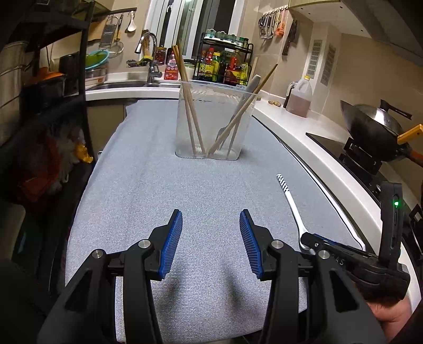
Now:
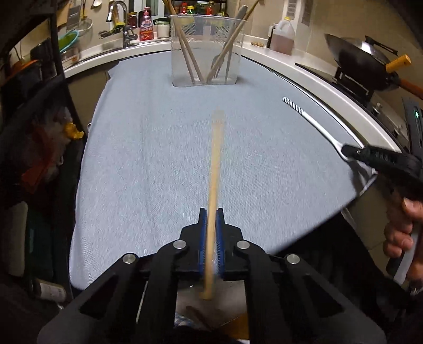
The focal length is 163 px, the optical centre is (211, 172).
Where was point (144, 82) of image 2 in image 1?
[150, 139]
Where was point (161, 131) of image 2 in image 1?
[148, 211]
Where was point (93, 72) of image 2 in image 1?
[112, 103]
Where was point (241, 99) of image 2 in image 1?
[236, 181]
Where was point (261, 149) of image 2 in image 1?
[235, 248]
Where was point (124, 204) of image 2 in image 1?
hidden
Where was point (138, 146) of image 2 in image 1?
[125, 221]
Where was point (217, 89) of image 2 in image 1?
[216, 165]
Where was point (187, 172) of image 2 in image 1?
hidden
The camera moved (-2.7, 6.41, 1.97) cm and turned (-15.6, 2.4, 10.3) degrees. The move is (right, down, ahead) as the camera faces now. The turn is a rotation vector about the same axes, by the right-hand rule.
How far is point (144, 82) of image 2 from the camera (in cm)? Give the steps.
Match in image 1: (150, 139)
Lens distortion: too large to triangulate
Estimated depth ≈ 31.6 cm
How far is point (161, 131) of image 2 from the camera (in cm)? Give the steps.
Match in image 1: (148, 211)
Lens distortion: too large to triangulate
Estimated depth ≈ 19.6 cm
